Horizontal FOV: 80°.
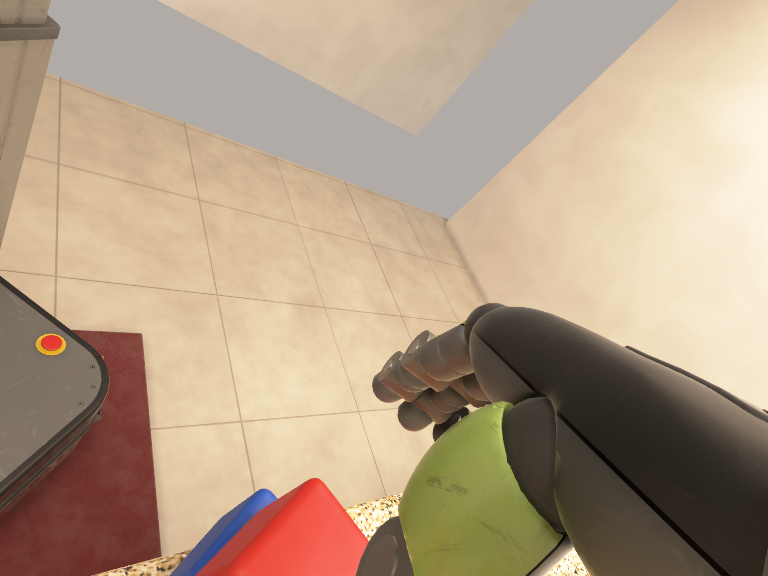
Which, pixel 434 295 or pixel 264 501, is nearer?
pixel 264 501

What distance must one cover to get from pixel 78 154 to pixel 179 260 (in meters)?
0.488

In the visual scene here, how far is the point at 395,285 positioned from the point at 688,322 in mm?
1338

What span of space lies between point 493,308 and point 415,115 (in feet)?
12.789

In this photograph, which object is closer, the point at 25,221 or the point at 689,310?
the point at 25,221

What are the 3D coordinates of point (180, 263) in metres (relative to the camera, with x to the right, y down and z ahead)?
(-0.678, -0.082, 1.522)

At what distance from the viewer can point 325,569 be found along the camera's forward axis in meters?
0.195

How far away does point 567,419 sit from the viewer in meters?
0.078

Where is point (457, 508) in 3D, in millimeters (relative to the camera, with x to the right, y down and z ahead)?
(13, 40, 83)

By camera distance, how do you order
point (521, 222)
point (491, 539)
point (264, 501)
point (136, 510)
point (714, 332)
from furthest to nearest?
1. point (521, 222)
2. point (714, 332)
3. point (136, 510)
4. point (264, 501)
5. point (491, 539)

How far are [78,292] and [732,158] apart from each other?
2544 mm

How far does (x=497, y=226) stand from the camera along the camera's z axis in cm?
282.7

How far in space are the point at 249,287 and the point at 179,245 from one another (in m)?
0.272

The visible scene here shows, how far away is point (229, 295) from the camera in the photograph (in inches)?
61.94

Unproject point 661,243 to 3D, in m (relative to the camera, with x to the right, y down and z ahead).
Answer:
(1.312, -0.210, 2.162)

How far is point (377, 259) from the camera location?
2329mm

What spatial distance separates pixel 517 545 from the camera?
79 millimetres

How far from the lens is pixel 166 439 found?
1.161 m

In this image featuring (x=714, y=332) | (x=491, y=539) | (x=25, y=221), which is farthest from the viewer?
(x=714, y=332)

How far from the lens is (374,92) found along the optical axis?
135.65 inches

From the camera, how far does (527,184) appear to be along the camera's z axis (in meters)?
2.713

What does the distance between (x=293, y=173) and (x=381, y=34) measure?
144.3cm

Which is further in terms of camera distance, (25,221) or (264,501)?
(25,221)
